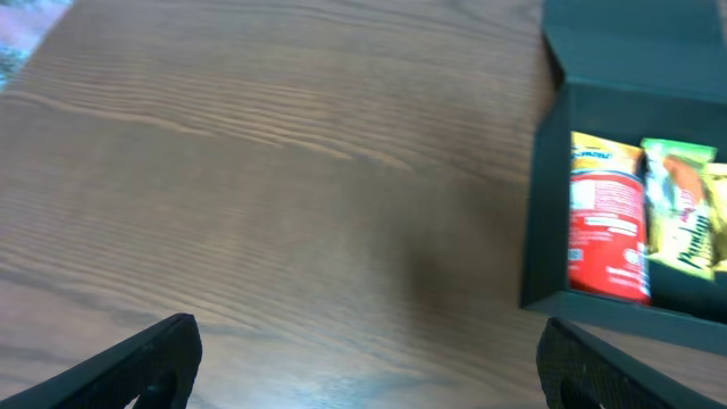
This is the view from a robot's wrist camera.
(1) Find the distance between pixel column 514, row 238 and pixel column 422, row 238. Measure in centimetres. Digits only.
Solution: 8
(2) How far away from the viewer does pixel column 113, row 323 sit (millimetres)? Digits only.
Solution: 323
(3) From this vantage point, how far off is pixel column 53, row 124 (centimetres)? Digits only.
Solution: 42
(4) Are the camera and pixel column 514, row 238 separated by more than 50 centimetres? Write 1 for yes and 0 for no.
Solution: 0
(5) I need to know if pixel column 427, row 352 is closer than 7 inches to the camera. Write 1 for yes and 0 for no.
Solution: 0
